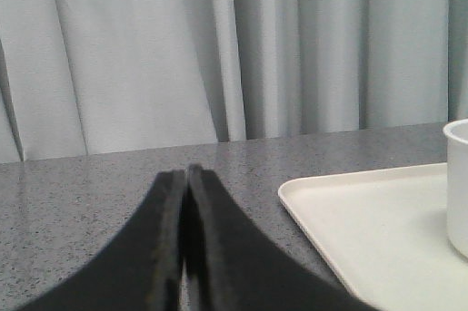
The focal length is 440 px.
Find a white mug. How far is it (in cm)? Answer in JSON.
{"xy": [460, 132], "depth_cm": 33.3}
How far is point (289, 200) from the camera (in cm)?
42.9
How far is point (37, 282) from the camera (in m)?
0.33
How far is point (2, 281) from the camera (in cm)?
33.8
